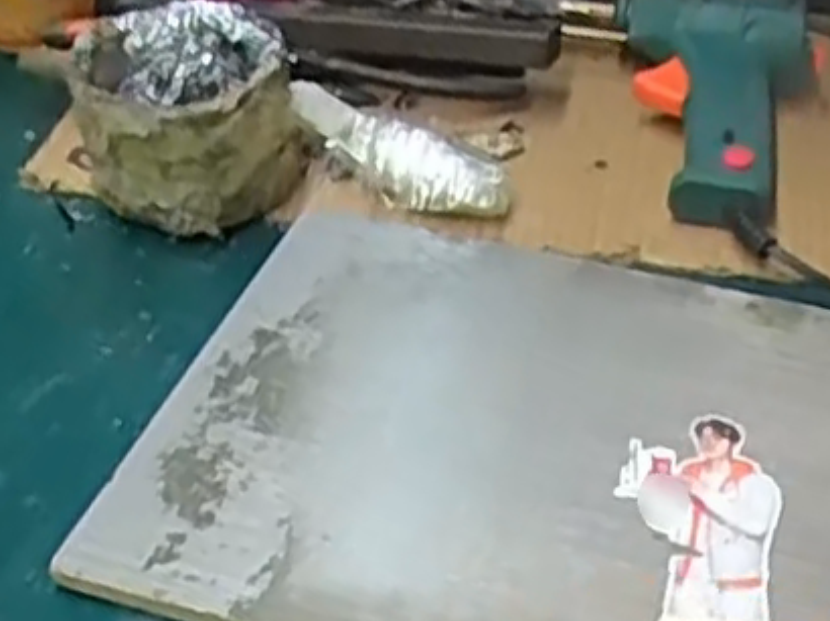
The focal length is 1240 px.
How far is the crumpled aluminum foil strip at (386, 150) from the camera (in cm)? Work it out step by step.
Endpoints: (293, 109), (510, 196)
True size ≈ 9.9 cm
Apparent size = √((510 - 293)² + (196 - 109)²) = 234 px
Depth = focal length · true size / apparent size = 1240 · 9.9 / 234 = 52.5 cm
